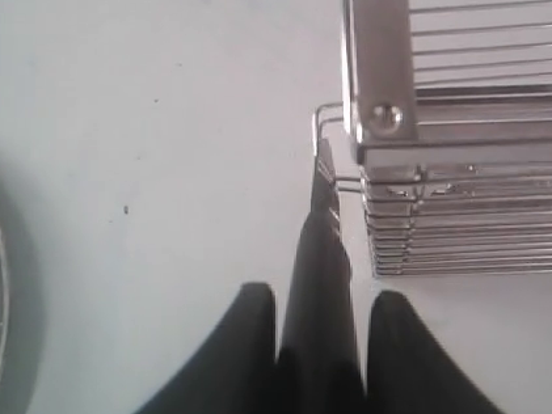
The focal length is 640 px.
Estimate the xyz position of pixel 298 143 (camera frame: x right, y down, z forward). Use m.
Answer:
(0.013, -0.036, 0.369)

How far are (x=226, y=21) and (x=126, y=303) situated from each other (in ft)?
0.58

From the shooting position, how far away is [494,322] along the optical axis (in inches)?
12.83

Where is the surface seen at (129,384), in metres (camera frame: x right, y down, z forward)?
(-0.074, 0.090, 0.340)

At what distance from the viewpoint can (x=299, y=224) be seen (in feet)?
1.16

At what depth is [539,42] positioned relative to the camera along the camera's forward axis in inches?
14.45

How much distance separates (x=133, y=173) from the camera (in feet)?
1.23

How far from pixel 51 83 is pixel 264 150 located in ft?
0.45

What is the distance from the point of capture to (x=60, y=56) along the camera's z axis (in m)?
0.41

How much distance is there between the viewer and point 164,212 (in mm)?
366

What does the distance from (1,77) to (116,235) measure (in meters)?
0.13

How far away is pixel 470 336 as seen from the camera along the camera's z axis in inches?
12.79

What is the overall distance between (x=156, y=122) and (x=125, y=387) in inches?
5.82

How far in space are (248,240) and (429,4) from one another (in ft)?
0.60

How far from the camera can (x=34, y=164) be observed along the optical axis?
386 millimetres

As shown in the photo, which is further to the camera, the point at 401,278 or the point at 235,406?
the point at 401,278

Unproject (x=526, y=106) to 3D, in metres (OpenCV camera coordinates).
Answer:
(0.140, -0.056, 0.352)

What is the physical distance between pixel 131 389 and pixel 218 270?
0.07 metres

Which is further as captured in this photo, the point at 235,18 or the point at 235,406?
the point at 235,18

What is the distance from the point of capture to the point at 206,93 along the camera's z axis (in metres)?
0.39
